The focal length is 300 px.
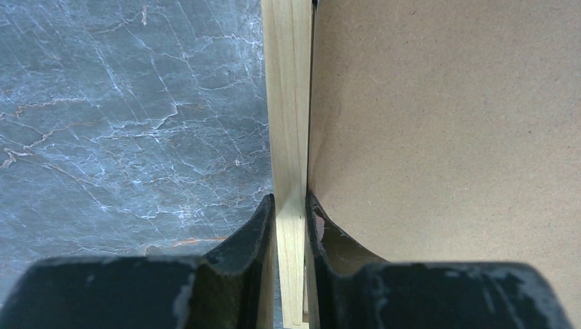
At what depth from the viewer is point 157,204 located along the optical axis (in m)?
0.17

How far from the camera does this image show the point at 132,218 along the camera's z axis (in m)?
0.19

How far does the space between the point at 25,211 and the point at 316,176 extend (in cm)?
19.3

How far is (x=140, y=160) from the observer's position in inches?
5.96

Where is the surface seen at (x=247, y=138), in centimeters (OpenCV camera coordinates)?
(-2.2, -1.2, 13.7)

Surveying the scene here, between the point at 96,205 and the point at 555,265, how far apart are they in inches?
10.76

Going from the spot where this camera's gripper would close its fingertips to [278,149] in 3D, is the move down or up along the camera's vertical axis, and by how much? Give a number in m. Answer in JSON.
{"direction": "up", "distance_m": 0.025}

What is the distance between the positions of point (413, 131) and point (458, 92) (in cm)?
2.1

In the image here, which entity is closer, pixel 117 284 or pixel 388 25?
pixel 117 284

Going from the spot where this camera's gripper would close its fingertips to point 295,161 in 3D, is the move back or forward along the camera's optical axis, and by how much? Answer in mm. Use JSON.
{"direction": "back", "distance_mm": 20}

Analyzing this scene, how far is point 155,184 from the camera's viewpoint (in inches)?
6.40

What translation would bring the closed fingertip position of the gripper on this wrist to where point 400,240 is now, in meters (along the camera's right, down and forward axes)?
(0.061, 0.023, 0.016)

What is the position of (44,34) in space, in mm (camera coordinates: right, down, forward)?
(-96, -50, 112)

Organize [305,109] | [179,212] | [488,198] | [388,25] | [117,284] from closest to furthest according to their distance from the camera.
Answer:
[117,284] < [388,25] < [305,109] < [488,198] < [179,212]

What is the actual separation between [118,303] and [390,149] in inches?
4.43

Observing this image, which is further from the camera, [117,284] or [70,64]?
[70,64]

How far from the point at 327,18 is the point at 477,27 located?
47 millimetres

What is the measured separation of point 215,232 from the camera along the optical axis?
18.8cm

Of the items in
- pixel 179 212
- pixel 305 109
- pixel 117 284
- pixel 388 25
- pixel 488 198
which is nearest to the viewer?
pixel 117 284

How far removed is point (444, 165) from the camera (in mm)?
128

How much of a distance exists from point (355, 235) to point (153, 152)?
0.380ft

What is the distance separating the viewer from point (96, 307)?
0.03 metres

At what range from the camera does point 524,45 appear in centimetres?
9.4

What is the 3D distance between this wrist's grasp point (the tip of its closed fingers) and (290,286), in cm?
8.3

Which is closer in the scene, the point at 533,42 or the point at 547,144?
the point at 533,42

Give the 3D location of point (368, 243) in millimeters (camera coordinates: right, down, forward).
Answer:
(42, 45, 170)

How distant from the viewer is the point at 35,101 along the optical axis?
0.13 meters
